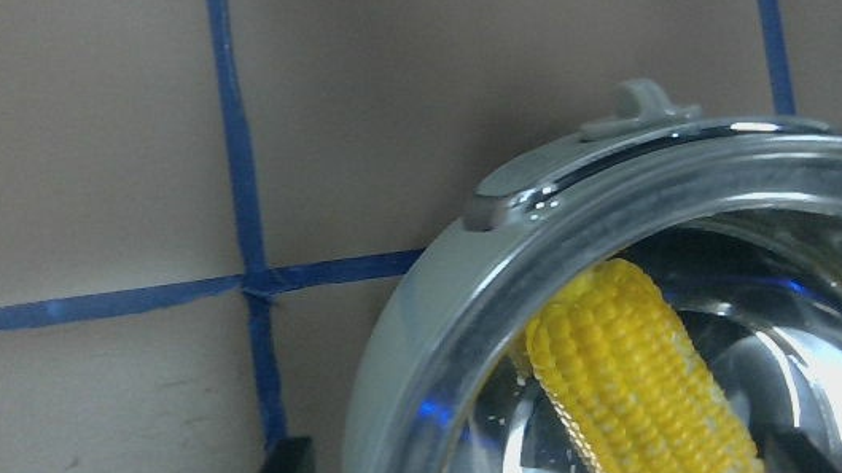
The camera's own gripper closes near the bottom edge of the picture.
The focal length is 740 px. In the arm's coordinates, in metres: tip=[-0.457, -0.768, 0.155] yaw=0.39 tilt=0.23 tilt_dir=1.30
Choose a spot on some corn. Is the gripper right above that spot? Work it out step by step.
Corn: at (654, 430)
Spot straight below the gripper: (459, 347)
Offset right in the picture: about 0.050 m
Offset up in the picture: about -0.014 m
Picture right, in the arm's axes = (cos(yaw), sin(yaw)) = (cos(0.39), sin(0.39)) = (0.925, 0.380)
Picture up, in the arm's axes = (-sin(yaw), cos(yaw)) = (-0.380, 0.925)
Move = offset right * picture right + offset up * picture up = 0.050 * (0.925, 0.380) + (-0.014) * (-0.380, 0.925) = (0.052, 0.006) m
Target = tip + move = (-0.457, -0.768) + (0.052, 0.006) = (-0.405, -0.762) m
Distance to move = sqrt(0.052^2 + 0.006^2) = 0.052 m
Lined up (within 0.02 m)? 0.052 >= 0.02, so no
